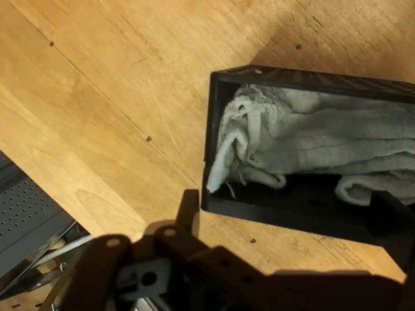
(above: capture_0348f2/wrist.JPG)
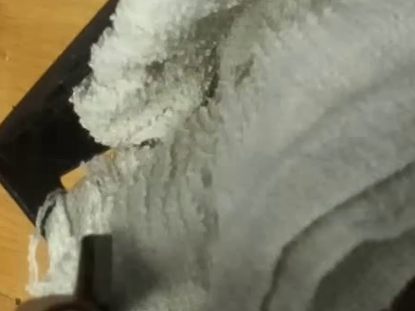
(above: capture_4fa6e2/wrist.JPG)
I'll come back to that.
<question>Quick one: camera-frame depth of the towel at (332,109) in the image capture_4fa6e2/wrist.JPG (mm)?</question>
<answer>142 mm.</answer>
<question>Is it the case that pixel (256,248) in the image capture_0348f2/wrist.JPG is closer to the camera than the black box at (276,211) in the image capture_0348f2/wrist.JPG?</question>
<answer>No.</answer>
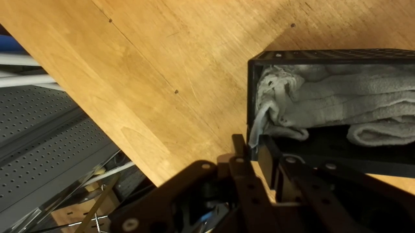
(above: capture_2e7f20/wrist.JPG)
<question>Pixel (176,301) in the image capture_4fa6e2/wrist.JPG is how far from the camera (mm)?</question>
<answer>152 mm.</answer>
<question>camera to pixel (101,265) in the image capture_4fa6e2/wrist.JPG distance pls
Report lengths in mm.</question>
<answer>142 mm.</answer>
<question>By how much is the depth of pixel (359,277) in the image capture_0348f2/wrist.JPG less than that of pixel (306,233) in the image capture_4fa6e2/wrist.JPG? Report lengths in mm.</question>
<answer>44 mm.</answer>
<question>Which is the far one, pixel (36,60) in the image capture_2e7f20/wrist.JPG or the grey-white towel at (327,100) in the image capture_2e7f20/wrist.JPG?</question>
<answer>Pixel (36,60) in the image capture_2e7f20/wrist.JPG.</answer>
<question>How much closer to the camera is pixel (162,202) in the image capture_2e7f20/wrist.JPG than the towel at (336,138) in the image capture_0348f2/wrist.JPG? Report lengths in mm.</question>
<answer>98 mm.</answer>
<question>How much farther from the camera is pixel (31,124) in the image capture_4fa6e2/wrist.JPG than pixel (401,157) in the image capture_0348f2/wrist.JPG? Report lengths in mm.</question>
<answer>36 mm.</answer>
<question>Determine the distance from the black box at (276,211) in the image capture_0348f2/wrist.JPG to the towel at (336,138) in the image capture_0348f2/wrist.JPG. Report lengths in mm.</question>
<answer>62 mm.</answer>
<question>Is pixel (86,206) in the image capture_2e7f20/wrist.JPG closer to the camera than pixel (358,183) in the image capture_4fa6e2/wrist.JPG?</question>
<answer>No.</answer>
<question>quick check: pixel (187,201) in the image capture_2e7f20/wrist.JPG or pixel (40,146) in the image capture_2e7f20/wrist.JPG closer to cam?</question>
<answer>Pixel (187,201) in the image capture_2e7f20/wrist.JPG.</answer>
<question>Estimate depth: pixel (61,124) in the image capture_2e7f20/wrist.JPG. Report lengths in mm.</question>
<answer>900 mm.</answer>
